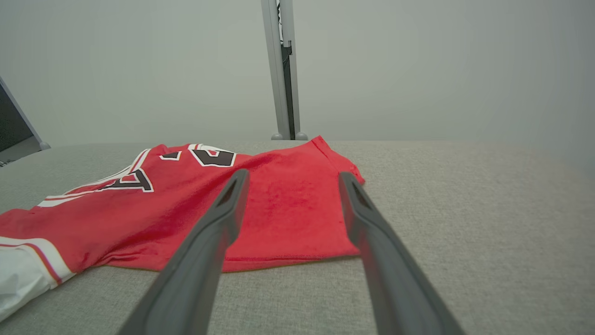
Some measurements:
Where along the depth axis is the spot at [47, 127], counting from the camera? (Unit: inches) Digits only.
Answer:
33.3
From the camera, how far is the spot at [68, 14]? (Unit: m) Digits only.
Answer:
0.612
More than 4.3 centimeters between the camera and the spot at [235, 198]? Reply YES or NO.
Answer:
YES
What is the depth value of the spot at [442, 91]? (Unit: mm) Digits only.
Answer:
598
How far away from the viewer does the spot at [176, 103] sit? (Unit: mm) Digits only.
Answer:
719
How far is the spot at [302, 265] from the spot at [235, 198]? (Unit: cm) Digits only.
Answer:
12.6
